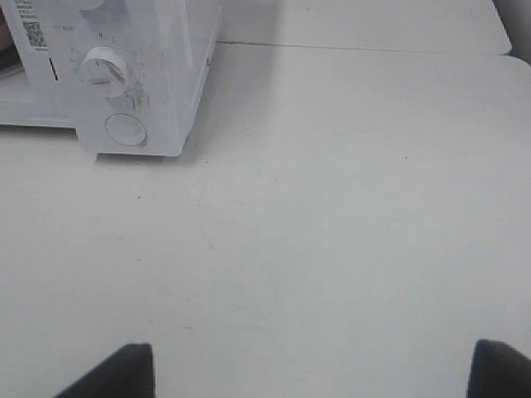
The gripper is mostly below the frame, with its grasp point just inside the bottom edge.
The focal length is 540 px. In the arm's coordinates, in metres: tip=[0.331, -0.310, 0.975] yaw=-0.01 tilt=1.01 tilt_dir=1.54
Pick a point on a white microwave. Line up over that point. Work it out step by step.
White microwave: at (108, 70)
Going straight down, the gripper lands: below the picture
Error right in the picture: about -0.150 m
Error up in the picture: about 0.322 m
Picture right, in the arm's axes = (cos(yaw), sin(yaw)) = (cos(-0.01), sin(-0.01)) = (1.000, -0.010)
Picture up, in the arm's axes = (-sin(yaw), cos(yaw)) = (0.010, 1.000)
Move = error right * picture right + error up * picture up = -0.150 * (1.000, -0.010) + 0.322 * (0.010, 1.000) = (-0.147, 0.324) m
New position = tip + move = (0.331, -0.310) + (-0.147, 0.324) = (0.184, 0.014) m
Distance to move = sqrt((-0.147)^2 + 0.324^2) = 0.356 m
Already lined up (within 0.02 m)? 0.356 >= 0.02, so no
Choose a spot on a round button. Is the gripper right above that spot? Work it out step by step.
Round button: at (127, 131)
Going straight down, the gripper lands: below the picture
Error right in the picture: about -0.152 m
Error up in the picture: about 0.334 m
Picture right, in the arm's axes = (cos(yaw), sin(yaw)) = (cos(-0.01), sin(-0.01)) = (1.000, -0.010)
Picture up, in the arm's axes = (-sin(yaw), cos(yaw)) = (0.010, 1.000)
Move = error right * picture right + error up * picture up = -0.152 * (1.000, -0.010) + 0.334 * (0.010, 1.000) = (-0.149, 0.336) m
New position = tip + move = (0.331, -0.310) + (-0.149, 0.336) = (0.182, 0.026) m
Distance to move = sqrt((-0.149)^2 + 0.336^2) = 0.368 m
Lined up (within 0.02 m)? 0.368 >= 0.02, so no
